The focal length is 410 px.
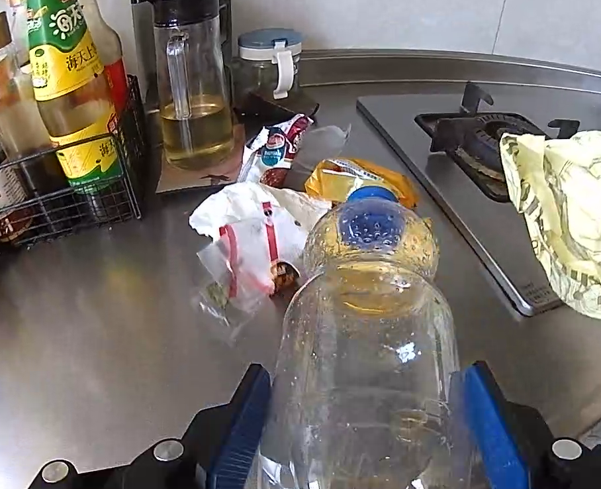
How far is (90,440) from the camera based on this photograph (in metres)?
0.21

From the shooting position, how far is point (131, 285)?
0.31 meters

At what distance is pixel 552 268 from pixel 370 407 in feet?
0.56

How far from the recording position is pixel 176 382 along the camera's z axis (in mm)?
249

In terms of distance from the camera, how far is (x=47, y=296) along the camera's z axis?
0.991 ft

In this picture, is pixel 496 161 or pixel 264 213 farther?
pixel 496 161

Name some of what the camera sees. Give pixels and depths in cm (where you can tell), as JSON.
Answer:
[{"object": "empty clear plastic bottle", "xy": [369, 372]}, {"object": "oil jug", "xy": [190, 93], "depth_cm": 36.5}]

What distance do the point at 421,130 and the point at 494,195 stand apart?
0.14m

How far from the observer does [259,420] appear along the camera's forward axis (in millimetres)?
100

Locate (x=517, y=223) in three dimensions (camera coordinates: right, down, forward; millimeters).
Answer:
(202, -22, 344)

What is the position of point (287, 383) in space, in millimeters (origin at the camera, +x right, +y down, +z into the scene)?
(-4, 39, 110)

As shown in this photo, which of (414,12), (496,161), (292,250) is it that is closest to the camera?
(292,250)

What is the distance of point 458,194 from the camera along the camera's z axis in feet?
1.24

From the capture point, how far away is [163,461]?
0.233 feet

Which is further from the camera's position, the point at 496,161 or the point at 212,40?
the point at 496,161

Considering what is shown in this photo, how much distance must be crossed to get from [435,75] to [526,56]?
0.23m

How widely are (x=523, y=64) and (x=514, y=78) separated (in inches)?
1.38

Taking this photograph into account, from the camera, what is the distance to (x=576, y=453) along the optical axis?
0.06 metres
